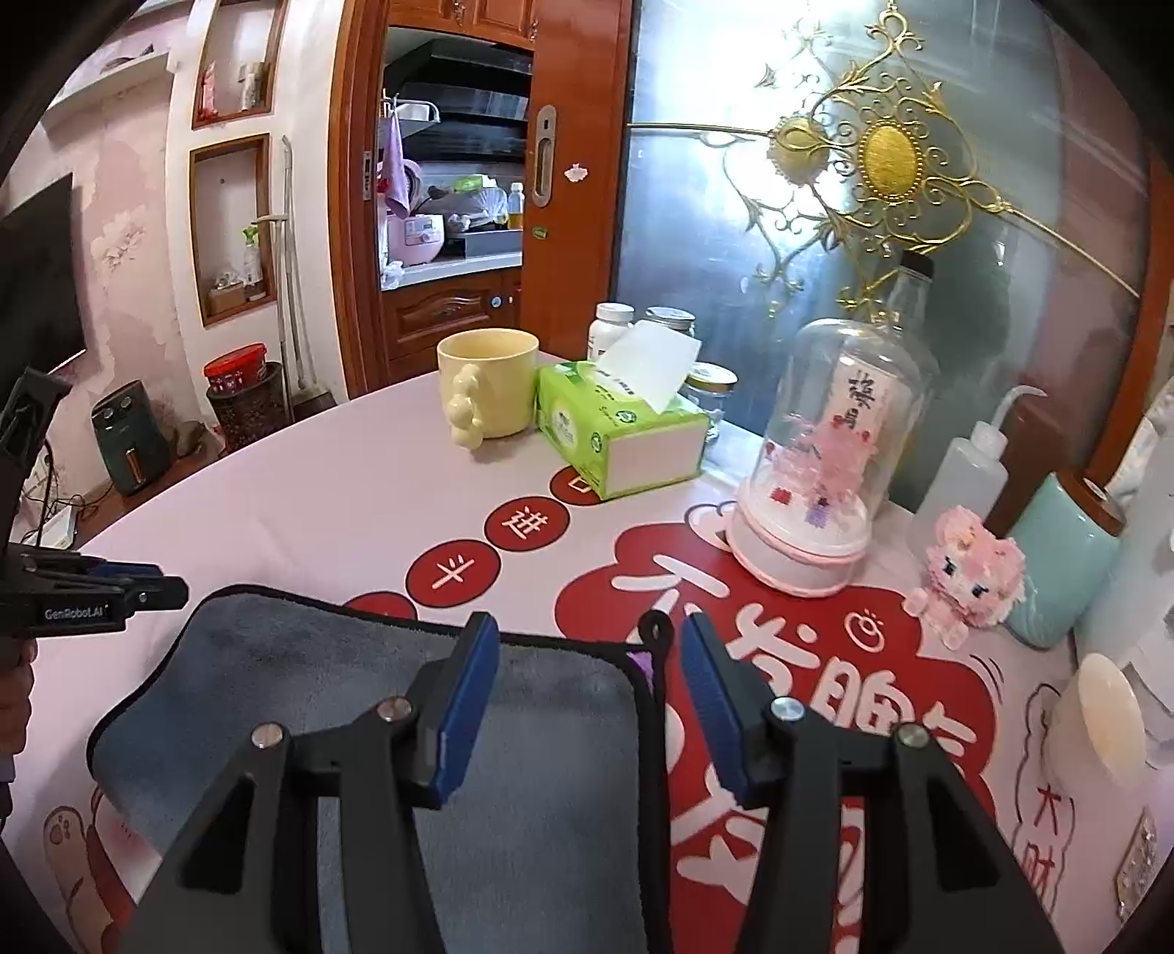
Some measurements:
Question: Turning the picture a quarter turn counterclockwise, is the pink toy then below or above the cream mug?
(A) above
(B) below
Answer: (A)

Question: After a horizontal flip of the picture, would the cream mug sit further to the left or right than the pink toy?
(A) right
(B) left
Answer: (A)

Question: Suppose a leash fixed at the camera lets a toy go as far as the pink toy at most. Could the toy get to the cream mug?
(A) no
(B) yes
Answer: (A)

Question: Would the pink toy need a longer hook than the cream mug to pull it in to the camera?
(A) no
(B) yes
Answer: (A)

